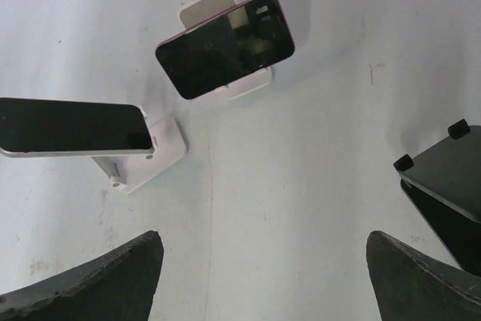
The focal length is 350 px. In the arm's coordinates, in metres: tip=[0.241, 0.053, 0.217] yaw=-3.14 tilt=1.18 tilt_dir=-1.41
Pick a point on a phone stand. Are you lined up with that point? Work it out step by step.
Phone stand: at (129, 170)
Where the gripper would land if it went straight down: (345, 265)
Offset right in the image ≈ -0.271 m
Offset up in the image ≈ 0.131 m
Image right, in the arm's axes = (cos(yaw), sin(yaw)) = (cos(-3.14), sin(-3.14)) = (-1.000, -0.002)
Image up, in the arm's axes = (-sin(yaw), cos(yaw)) = (0.002, -1.000)
Move = offset right · image right + offset up · image up = -0.271 · (-1.000, -0.002) + 0.131 · (0.002, -1.000) = (0.271, -0.130) m
New position = tip + move = (0.241, 0.053) + (0.271, -0.130) = (0.512, -0.077) m
Distance to move = √(0.271² + (-0.130)²) = 0.301 m
Lined up (within 0.02 m)? 0.301 ≥ 0.02, so no
